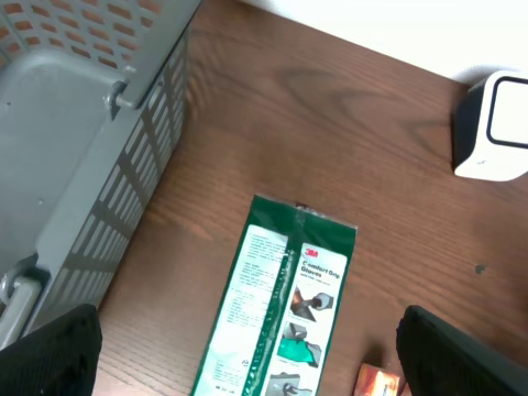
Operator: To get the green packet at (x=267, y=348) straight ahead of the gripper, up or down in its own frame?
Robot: down
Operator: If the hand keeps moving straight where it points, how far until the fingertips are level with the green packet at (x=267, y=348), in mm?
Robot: approx. 217 millimeters
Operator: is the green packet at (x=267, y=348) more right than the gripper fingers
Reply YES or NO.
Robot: YES
